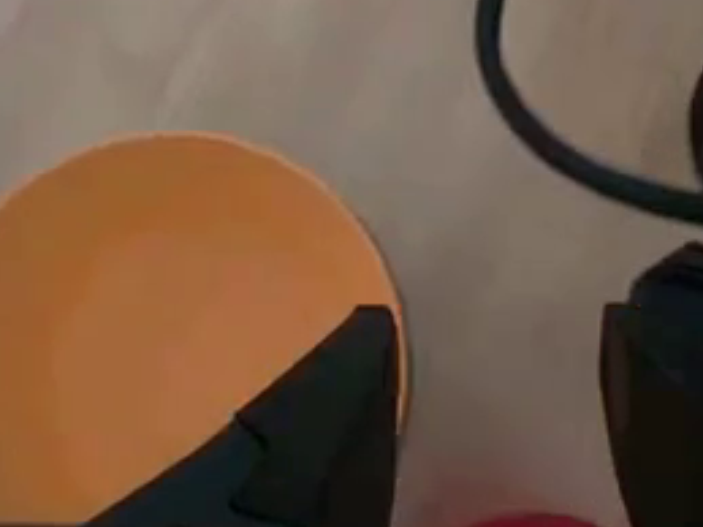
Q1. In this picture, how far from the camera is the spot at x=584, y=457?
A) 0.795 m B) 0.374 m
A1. B)

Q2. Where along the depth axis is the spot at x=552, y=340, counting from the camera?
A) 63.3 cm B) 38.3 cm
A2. B)

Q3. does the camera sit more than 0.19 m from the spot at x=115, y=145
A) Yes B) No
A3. A)

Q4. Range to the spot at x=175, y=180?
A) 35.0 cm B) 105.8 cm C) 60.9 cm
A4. A)

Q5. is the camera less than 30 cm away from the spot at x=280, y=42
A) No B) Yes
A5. A)

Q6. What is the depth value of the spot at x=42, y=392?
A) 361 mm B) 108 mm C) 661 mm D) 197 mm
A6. A)

